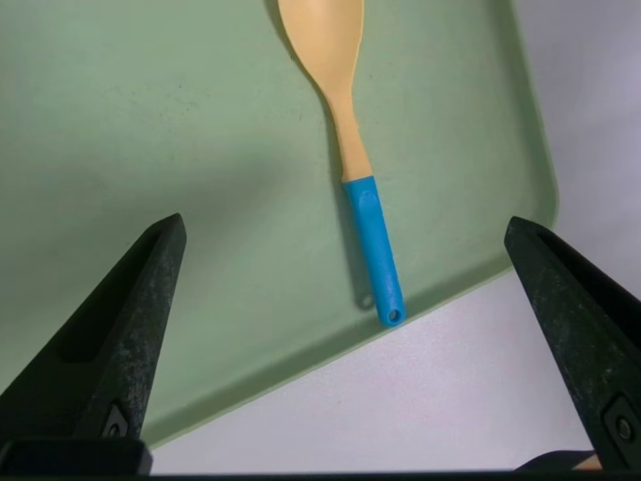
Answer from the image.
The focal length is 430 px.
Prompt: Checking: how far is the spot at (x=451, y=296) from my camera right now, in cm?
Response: approximately 24.6 cm

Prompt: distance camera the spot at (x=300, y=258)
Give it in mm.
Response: approximately 221 mm

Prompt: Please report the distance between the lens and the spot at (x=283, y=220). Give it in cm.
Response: approximately 21.5 cm

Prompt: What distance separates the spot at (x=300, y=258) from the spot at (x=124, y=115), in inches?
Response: approximately 4.1 in

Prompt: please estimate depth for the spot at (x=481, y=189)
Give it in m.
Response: approximately 0.242 m

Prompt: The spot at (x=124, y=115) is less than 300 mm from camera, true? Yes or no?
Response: yes

